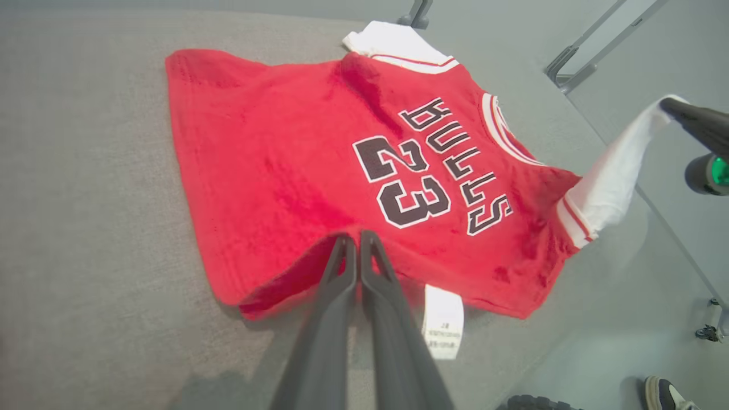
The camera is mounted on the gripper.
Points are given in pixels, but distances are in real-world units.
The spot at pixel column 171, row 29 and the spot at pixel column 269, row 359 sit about 0.323 meters from each other.
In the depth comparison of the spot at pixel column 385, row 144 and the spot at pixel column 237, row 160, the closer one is the spot at pixel column 237, row 160.
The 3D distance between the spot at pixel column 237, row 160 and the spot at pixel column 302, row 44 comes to 0.213 meters.
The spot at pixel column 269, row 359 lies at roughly 0.175 meters from the camera.
